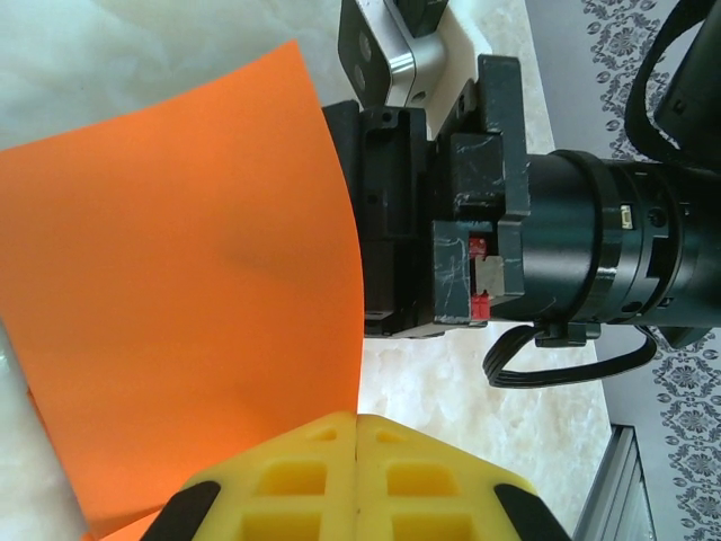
- Please report the distance between the lens and the spot at (x=212, y=54). Report lengths in inches. A rough figure will do. Number only.
= 7
- The spot at (x=679, y=213) is how far from the camera (inches)? A rough figure will do. Number only.
= 5
- Camera distance of the spot at (x=711, y=214) (inches)? A rough figure will do. Number only.
= 5
- Distance of the spot at (x=614, y=141) from the lens (inches)? A rough figure will do. Number only.
= 22
- Give me the depth of the spot at (x=325, y=194). Report lengths in inches. A rough figure will do. Number only.
= 4
- how far away is the spot at (x=212, y=54) from the spot at (x=679, y=213)
Report lengths in inches. A rough figure will do. Number only.
= 7
- Distance, the spot at (x=384, y=131) to the spot at (x=325, y=194) (inches)? A rough figure will do. Number only.
= 1
- Estimate depth: the spot at (x=384, y=131). Report lengths in inches. A rough figure will do. Number only.
= 4
